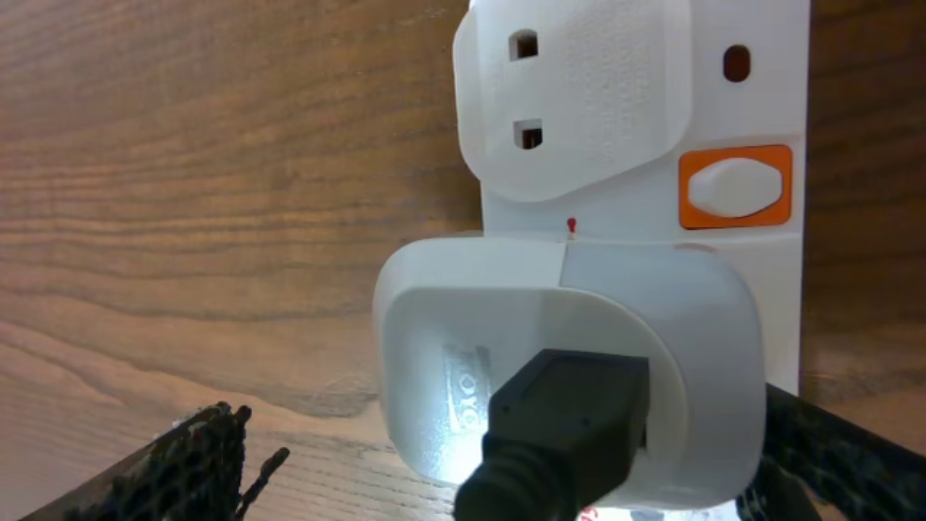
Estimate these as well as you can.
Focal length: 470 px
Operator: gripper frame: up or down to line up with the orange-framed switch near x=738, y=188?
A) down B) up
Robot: B
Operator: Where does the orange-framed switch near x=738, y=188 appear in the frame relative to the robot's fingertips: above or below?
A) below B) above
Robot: B
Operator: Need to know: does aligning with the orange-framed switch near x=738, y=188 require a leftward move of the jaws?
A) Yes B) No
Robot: B
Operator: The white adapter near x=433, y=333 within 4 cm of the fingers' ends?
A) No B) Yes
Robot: B
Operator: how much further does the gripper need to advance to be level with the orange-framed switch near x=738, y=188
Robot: 0.018 m
